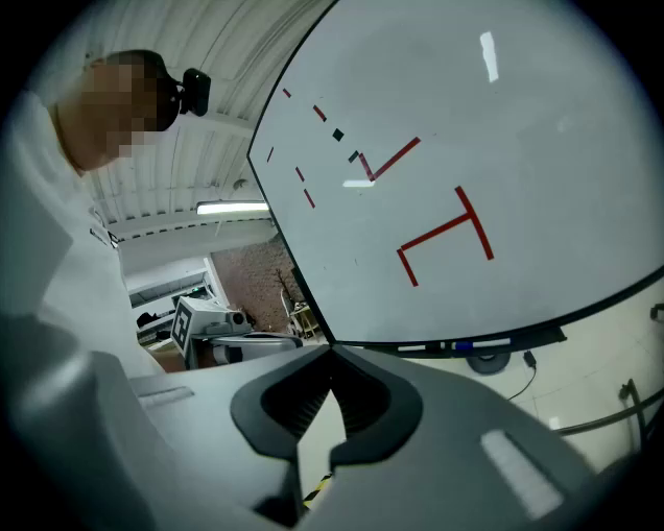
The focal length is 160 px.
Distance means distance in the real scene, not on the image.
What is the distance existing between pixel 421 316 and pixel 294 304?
3205 millimetres

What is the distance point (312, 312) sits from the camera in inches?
21.88

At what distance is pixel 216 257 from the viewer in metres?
5.134

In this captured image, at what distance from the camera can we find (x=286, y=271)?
10.519 feet

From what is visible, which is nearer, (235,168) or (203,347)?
(203,347)

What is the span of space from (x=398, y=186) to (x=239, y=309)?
5865 millimetres

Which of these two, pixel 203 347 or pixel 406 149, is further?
pixel 406 149

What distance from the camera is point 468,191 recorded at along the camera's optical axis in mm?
176

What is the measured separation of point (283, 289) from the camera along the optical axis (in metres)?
3.358

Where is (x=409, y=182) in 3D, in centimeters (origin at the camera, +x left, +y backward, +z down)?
(-13.2, -23.3, -14.2)

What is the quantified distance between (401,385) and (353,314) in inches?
15.39

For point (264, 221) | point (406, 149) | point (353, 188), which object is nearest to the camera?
point (406, 149)

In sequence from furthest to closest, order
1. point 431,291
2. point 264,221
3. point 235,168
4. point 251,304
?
point 251,304
point 264,221
point 235,168
point 431,291

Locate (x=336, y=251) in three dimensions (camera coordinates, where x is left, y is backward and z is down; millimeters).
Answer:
(-12, -404, -35)

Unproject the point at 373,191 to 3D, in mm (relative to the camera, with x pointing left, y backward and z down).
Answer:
(-80, -284, -145)

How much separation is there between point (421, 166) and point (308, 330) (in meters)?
3.325

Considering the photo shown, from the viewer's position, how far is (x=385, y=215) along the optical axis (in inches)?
11.18

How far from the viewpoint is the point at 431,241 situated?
0.791 feet

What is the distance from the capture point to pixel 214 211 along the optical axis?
160.9cm

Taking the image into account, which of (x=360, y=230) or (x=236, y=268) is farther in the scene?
(x=236, y=268)

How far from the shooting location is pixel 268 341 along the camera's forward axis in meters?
0.148

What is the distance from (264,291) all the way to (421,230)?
13.289 feet

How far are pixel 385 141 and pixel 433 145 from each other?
0.281ft
